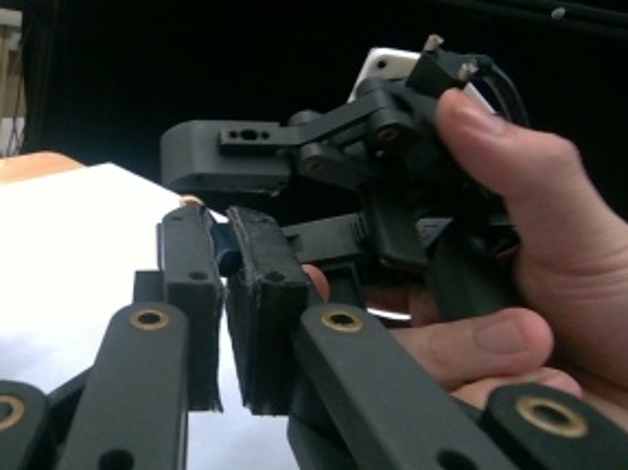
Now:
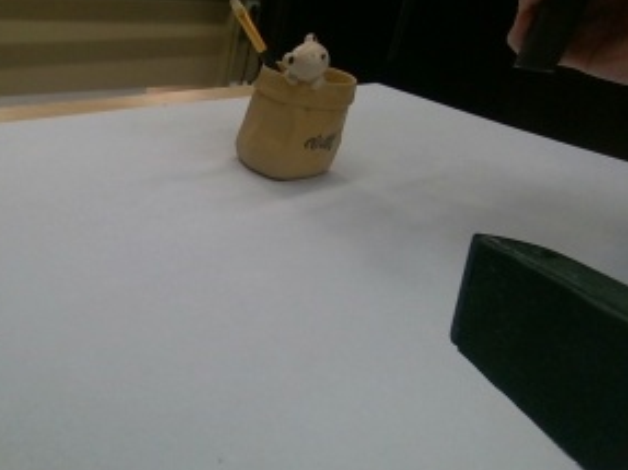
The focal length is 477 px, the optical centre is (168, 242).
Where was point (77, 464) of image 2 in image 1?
out of view
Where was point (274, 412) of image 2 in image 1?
out of view
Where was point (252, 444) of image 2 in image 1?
out of view
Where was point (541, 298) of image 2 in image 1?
on the gripper
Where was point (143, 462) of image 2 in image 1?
out of view
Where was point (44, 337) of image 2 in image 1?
out of view
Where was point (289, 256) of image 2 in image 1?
out of view
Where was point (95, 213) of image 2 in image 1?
out of view
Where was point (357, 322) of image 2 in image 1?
out of view
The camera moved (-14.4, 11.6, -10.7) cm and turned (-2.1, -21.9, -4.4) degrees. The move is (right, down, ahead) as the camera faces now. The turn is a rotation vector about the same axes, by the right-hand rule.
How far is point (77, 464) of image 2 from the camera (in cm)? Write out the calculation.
Same point in image 1: out of view, so can't triangulate
Estimated depth ~ 16.2 cm
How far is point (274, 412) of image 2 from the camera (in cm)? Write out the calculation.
Same point in image 1: out of view, so can't triangulate
Estimated depth ~ 18.9 cm
